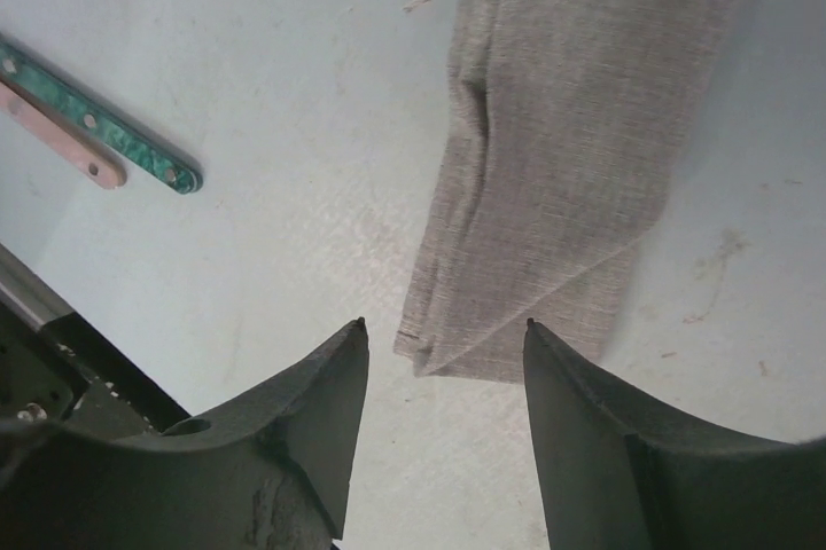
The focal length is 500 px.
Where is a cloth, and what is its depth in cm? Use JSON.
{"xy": [578, 73], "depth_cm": 16.5}
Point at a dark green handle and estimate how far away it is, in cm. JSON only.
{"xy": [10, 62], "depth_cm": 23.0}
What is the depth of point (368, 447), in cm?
26.3
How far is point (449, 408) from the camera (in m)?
0.24
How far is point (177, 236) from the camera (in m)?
0.25
